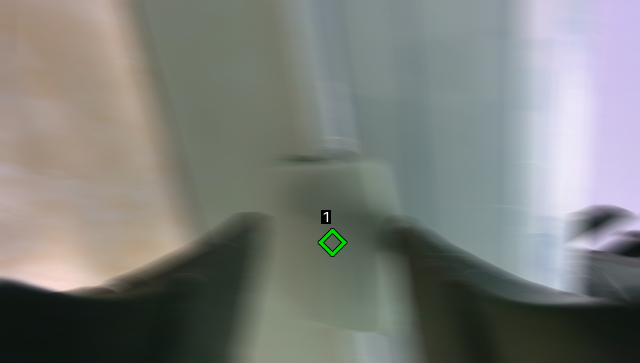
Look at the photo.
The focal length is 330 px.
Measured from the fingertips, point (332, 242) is 1.1 centimeters away.
